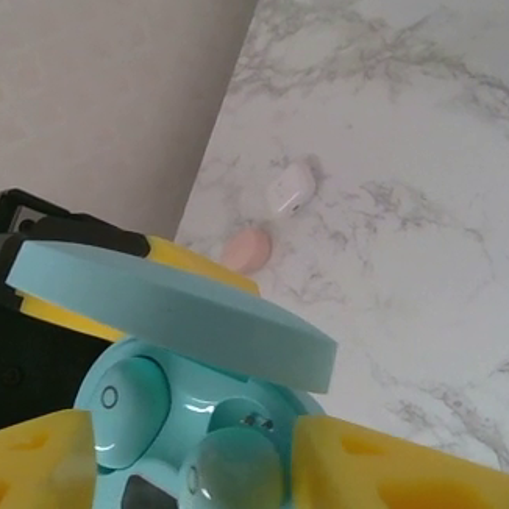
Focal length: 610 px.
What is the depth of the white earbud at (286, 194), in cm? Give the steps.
Physical size ≈ 6.3 cm
Opposite edges: (270, 211), (311, 170)
Apparent size = √((311 - 270)² + (211 - 170)²) = 58 px
Depth = focal length × physical size / apparent size = 610 × 6.3 / 58 = 66.3 cm
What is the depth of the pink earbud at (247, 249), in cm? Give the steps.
Physical size ≈ 4.5 cm
Opposite edges: (229, 240), (267, 259)
Apparent size = √((267 - 229)² + (259 - 240)²) = 42 px
Depth = focal length × physical size / apparent size = 610 × 4.5 / 42 = 65.4 cm
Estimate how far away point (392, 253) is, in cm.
50.5
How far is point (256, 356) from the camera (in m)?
0.080
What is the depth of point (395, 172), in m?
0.527
